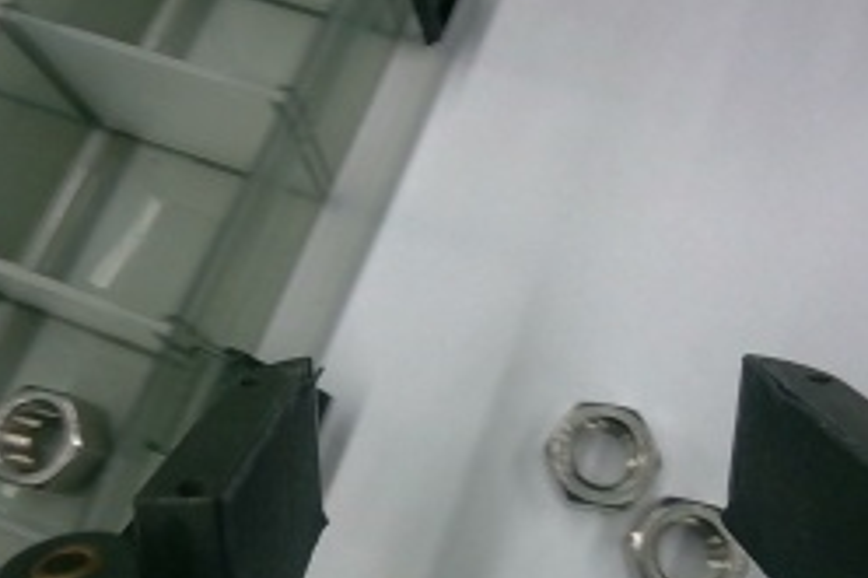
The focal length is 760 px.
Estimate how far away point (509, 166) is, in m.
0.18
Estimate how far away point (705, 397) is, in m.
0.17
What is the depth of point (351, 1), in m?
0.15
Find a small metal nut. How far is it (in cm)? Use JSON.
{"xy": [610, 418], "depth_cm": 15.6}
